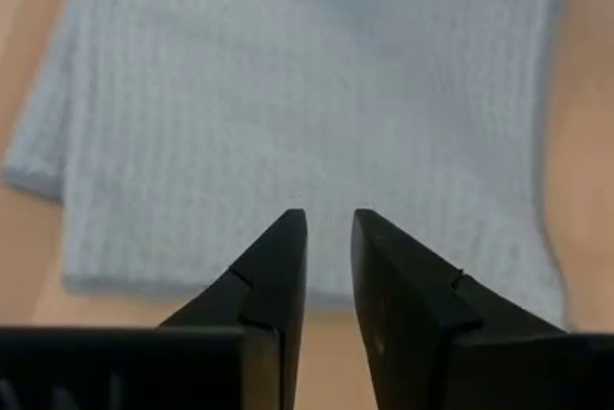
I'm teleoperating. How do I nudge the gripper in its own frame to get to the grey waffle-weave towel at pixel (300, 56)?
left 0.004 metres, up 0.021 metres, forward 0.123 metres
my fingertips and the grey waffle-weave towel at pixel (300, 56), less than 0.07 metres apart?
no
